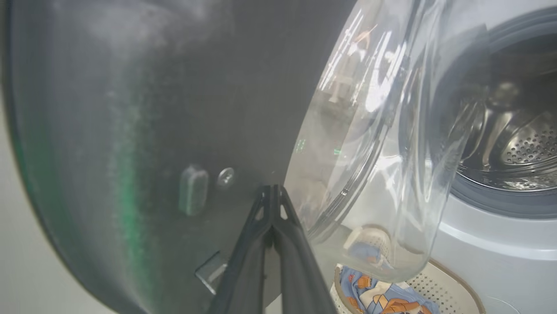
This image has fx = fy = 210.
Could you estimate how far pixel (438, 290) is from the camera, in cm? 46.8
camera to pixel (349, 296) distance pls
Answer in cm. 44.5
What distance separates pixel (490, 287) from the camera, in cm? 42.0
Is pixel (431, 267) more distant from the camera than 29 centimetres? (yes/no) yes
